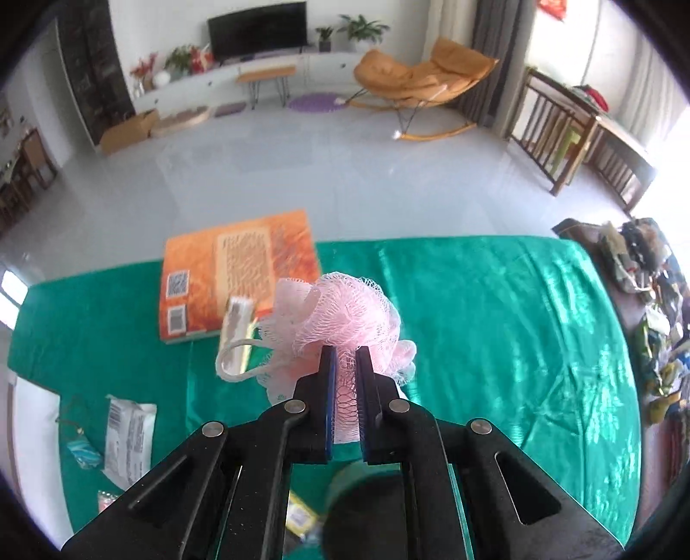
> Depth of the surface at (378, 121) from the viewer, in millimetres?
1626 millimetres
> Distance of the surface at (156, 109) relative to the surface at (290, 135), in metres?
1.657 metres
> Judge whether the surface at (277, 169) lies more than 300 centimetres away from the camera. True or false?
false
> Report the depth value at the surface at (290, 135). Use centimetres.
151.0 centimetres
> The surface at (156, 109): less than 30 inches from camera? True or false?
false
